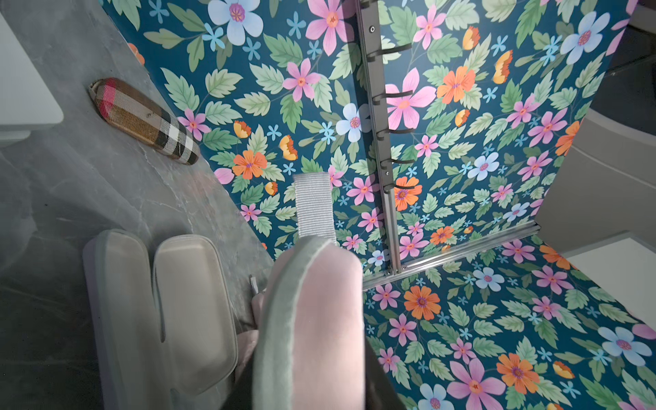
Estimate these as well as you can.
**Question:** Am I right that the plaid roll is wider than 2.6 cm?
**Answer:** yes

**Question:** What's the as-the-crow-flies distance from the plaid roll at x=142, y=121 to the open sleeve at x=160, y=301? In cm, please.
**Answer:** 21.2

